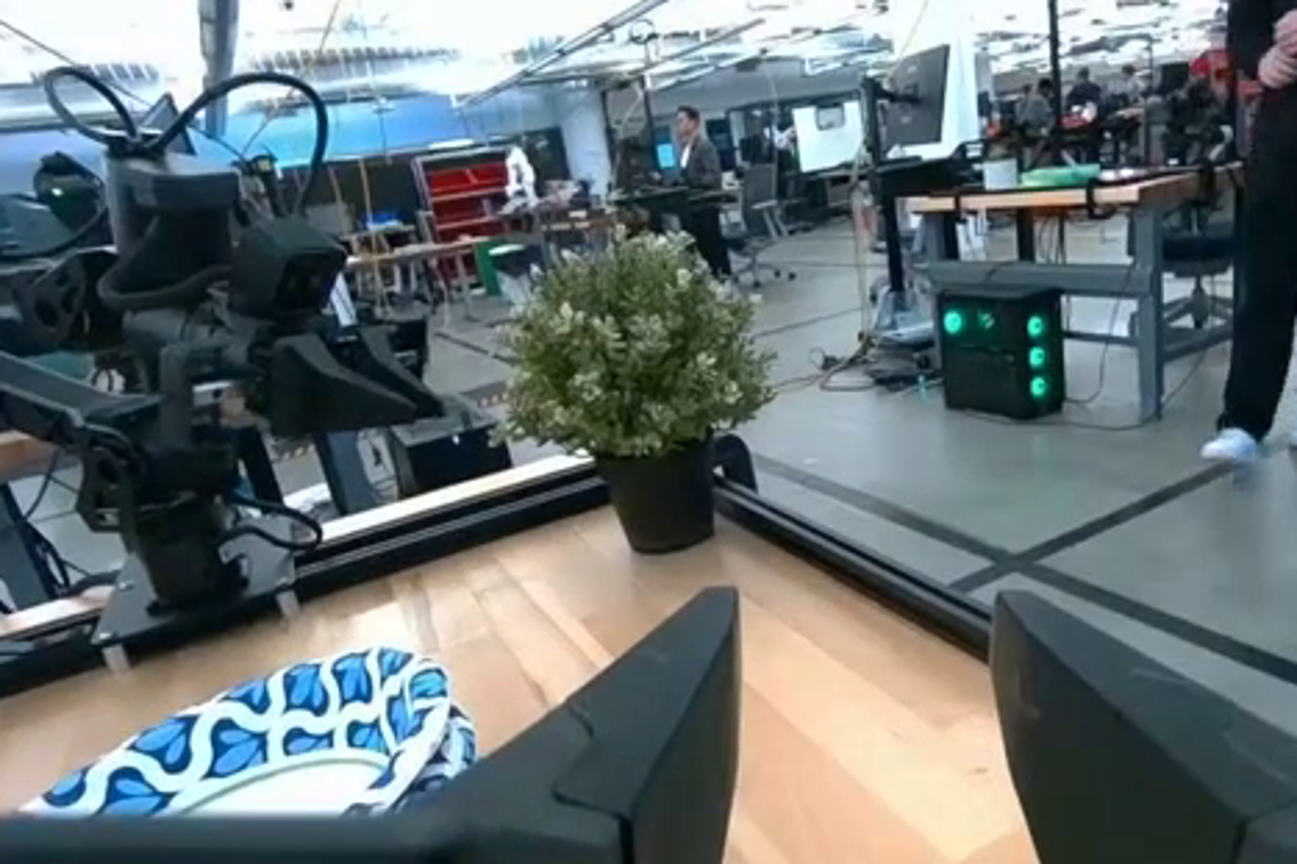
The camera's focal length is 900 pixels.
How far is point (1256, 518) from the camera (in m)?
2.547
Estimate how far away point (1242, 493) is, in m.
2.719
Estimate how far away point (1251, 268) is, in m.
2.638
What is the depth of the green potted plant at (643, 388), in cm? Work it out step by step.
True size ≈ 15.0 cm
Edge pixels: (584, 449), (736, 294)
Size in pixels = √((736 − 584)² + (449 − 294)²) = 217 px
Distance from the camera = focal length × true size / size in pixels = 900 × 15.0 / 217 = 62.2 cm
